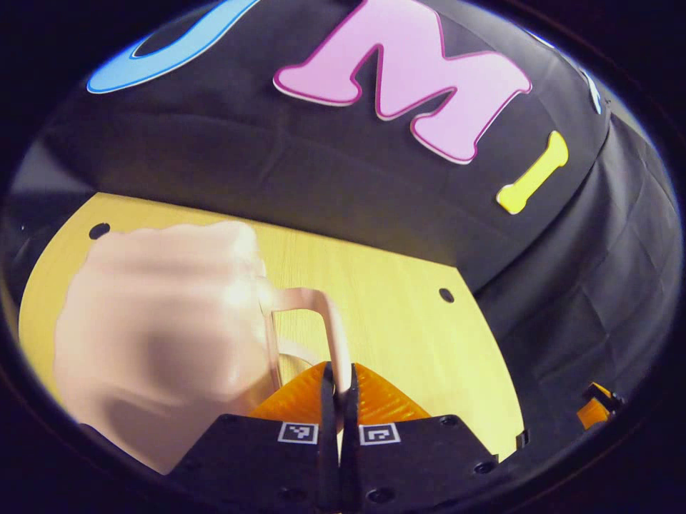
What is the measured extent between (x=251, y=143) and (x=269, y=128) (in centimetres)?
4.7

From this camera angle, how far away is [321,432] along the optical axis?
59 millimetres

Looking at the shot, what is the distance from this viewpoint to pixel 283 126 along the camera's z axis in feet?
0.998

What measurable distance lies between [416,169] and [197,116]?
1.364ft

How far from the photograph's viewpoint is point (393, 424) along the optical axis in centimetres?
6.1

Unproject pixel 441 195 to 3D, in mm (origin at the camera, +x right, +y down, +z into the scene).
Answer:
(218, -156, 458)

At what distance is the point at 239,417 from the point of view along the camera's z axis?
0.059 meters

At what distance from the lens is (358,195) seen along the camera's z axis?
46.2cm

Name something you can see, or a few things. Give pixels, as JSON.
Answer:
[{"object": "wooden table", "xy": [400, 315]}, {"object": "small pale pink suitcase", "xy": [156, 335]}]

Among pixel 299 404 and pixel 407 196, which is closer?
pixel 299 404

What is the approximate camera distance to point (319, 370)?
4.64 inches

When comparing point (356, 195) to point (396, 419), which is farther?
point (356, 195)

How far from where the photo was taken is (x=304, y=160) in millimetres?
379

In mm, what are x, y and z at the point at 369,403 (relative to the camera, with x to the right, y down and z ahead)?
(12, 76, 84)

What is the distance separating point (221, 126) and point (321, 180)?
0.226 m

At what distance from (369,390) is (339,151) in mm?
396

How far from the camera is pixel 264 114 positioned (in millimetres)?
276

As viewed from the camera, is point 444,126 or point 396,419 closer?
point 396,419
